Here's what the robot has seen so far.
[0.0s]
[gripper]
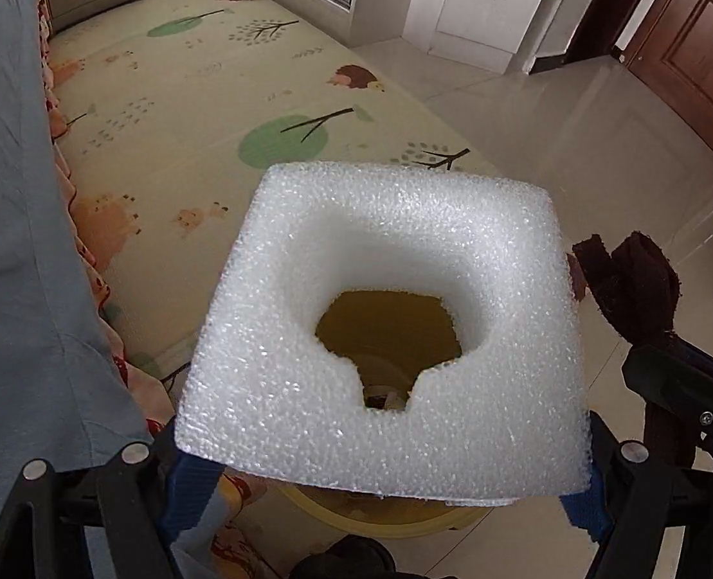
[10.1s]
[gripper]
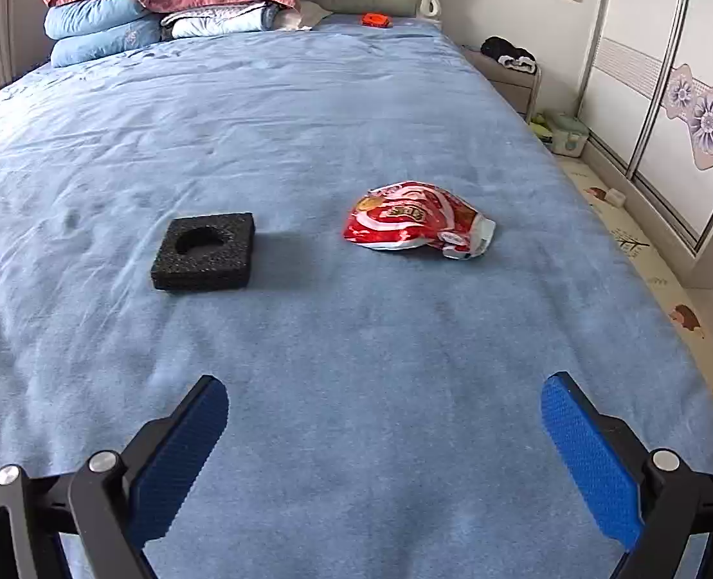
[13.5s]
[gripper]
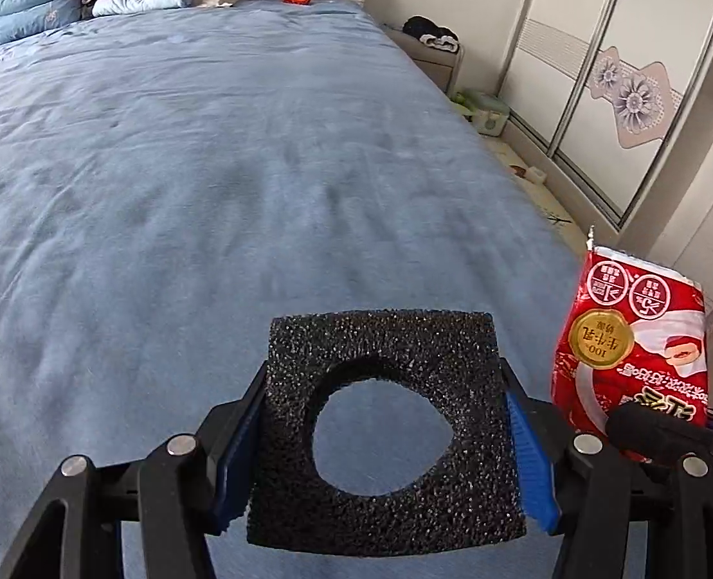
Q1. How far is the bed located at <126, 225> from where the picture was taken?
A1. I'd estimate 23.1 cm.

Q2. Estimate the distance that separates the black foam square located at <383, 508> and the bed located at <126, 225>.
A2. I get 23.7 cm.

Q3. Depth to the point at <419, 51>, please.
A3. It's roughly 147.6 cm from the lens.

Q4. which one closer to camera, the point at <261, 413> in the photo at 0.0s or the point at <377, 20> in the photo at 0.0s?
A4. The point at <261, 413> in the photo at 0.0s is nearer the lens.

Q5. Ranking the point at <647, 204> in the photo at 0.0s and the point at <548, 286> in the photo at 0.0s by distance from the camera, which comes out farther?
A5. Looks like the point at <647, 204> in the photo at 0.0s.

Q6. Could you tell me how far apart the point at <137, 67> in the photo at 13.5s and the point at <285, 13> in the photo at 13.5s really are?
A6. Roughly 69.0 cm.

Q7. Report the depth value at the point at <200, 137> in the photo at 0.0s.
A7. The point at <200, 137> in the photo at 0.0s sits about 79.9 cm away.

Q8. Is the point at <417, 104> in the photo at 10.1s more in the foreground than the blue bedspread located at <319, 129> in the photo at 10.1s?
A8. no

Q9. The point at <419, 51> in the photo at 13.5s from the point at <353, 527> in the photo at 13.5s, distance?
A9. It comes to 178.5 cm.

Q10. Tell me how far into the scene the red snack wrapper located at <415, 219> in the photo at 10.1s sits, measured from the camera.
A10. About 28.7 cm from the camera.

